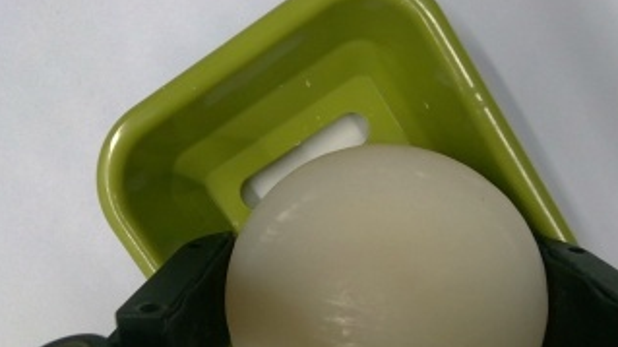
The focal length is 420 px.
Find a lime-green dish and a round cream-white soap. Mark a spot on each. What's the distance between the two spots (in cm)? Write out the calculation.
Lime-green dish: at (343, 55), depth ≈ 11.1 cm
Round cream-white soap: at (386, 297), depth ≈ 7.3 cm
Gap across the image ≈ 5.8 cm
Depth gap = 11.1 − 7.3 = 3.8 cm
Total distance = √(gap across the image² + depth gap²) = √(5.8² + 3.8²) = 6.9 cm
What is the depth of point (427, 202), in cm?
7.4
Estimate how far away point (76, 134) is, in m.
0.133
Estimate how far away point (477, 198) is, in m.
0.074
